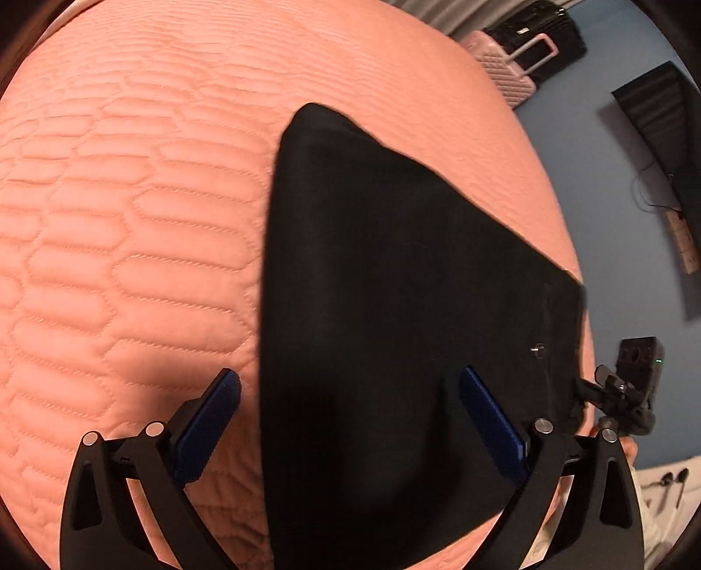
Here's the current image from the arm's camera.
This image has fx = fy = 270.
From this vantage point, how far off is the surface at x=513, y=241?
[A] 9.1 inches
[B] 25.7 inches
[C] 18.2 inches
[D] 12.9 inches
[A]
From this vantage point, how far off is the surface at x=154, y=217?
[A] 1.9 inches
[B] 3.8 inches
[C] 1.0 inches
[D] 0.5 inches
[B]
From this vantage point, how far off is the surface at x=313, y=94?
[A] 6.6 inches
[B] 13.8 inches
[A]
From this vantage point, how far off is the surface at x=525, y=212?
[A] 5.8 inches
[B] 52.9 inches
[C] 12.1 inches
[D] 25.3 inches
[C]
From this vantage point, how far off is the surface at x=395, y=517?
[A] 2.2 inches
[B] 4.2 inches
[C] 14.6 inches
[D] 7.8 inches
[B]
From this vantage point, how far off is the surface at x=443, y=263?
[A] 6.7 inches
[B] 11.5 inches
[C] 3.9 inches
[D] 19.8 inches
[A]
